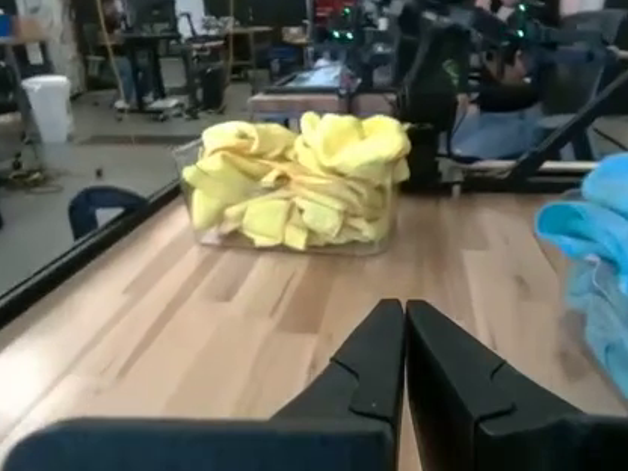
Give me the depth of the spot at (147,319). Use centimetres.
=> Close to 44.6 centimetres.
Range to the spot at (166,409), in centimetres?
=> Around 33.8 centimetres.
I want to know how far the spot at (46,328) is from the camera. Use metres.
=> The camera is 0.444 metres from the spot at (46,328).
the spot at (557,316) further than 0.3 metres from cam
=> yes
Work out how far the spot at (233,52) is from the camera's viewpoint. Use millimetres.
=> 4867 millimetres or so.
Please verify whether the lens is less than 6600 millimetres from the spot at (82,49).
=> yes
